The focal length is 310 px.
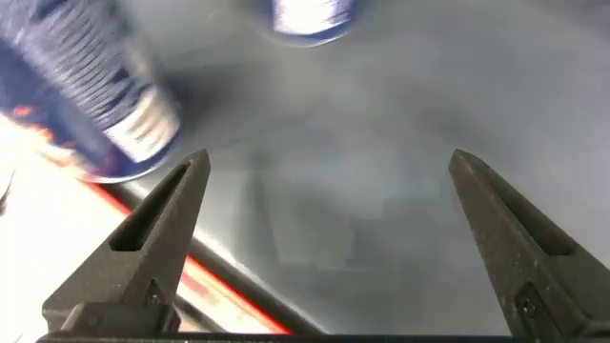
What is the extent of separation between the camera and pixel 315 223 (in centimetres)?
17.1

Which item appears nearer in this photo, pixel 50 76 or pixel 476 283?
pixel 50 76

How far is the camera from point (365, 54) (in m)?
0.221

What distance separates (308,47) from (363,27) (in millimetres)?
47

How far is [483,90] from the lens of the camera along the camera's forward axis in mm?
222

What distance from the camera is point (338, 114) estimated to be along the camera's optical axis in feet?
0.657

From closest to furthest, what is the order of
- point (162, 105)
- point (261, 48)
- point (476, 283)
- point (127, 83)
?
point (127, 83) → point (162, 105) → point (476, 283) → point (261, 48)

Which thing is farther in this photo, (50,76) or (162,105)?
(162,105)

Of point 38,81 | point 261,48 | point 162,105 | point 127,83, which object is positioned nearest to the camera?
point 38,81

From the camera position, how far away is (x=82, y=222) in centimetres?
17.2

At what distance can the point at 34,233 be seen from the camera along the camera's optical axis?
0.172m

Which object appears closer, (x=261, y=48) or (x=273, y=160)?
(x=273, y=160)

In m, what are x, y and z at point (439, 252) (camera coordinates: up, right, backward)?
(-0.044, 0.075, -0.173)

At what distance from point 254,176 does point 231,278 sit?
55 mm

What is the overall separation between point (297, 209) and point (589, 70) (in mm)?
257

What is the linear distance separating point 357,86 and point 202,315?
16.5cm

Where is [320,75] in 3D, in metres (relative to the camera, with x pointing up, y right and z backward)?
(0.065, 0.011, -0.211)

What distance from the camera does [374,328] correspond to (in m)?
0.153

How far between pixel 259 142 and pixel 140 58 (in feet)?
0.267

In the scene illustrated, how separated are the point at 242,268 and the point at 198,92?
11.1cm

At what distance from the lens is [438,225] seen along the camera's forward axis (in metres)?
0.179

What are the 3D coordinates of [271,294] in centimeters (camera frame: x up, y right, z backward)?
(-6.1, -1.6, -15.5)

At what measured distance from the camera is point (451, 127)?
0.207m
